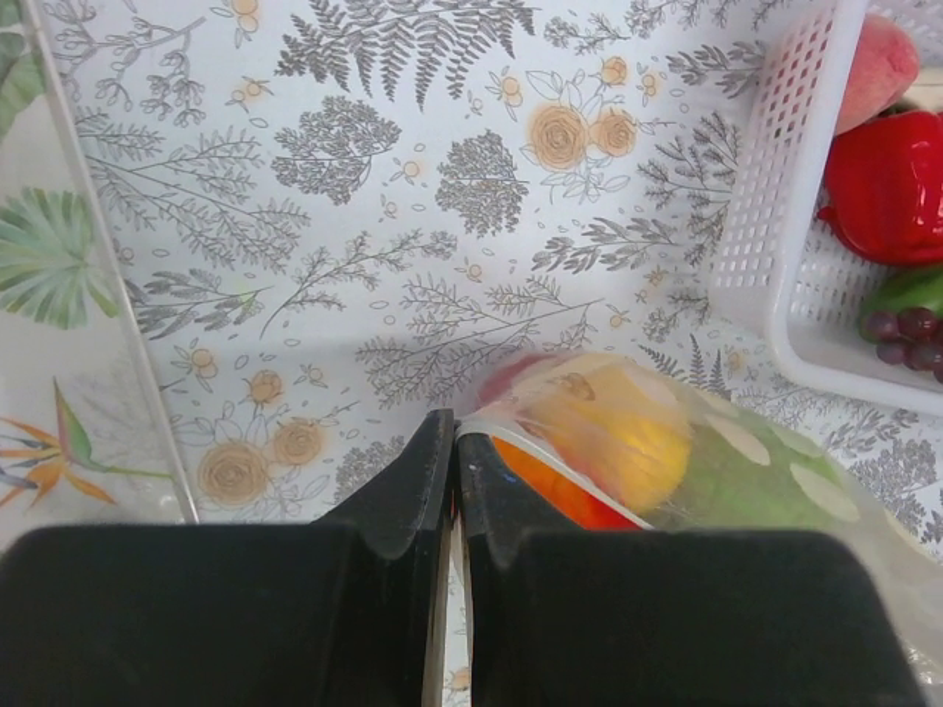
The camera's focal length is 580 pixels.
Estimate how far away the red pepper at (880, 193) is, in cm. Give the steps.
Physical size ~ 9.8 cm
Edge pixels: (880, 120), (880, 262)
Size in the image = 262 - 120 = 142 px
Distance from the camera = focal length * physical size / size in the image = 580 * 9.8 / 142 = 40.0 cm
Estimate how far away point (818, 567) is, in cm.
3.2
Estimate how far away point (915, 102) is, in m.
0.391
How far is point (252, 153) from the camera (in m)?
0.319
